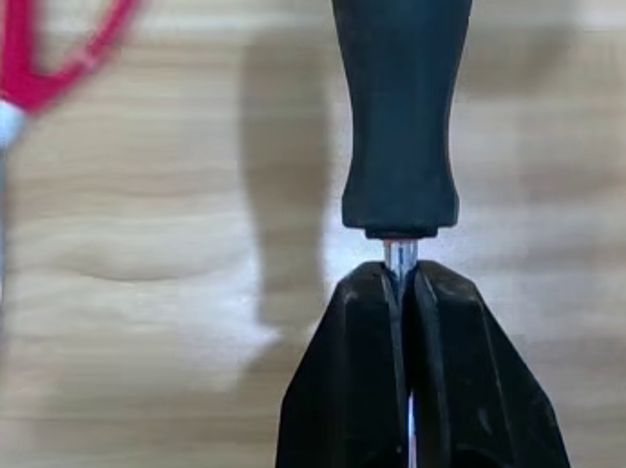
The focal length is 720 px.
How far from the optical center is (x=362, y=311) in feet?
0.352

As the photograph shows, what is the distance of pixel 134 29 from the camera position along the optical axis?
0.206 meters

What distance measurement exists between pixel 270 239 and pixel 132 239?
1.44 inches

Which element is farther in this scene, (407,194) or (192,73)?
(192,73)

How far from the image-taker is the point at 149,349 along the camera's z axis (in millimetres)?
189

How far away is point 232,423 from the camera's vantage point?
0.186 metres

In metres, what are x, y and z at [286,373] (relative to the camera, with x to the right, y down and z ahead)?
(-0.007, 0.037, 0.190)

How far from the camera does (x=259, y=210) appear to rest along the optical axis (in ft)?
0.651

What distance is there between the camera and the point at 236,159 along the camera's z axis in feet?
0.660

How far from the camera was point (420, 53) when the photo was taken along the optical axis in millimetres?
110

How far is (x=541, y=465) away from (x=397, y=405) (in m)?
0.019

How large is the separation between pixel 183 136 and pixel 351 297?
0.106 m

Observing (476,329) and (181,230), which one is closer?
(476,329)

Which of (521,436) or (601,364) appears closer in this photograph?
(521,436)

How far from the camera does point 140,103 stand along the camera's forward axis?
0.202 m

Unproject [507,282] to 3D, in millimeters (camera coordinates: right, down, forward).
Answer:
(55, 14, 199)

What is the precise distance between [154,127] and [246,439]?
0.088 m

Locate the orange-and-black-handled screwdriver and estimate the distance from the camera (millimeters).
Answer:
(398, 15), 110 millimeters
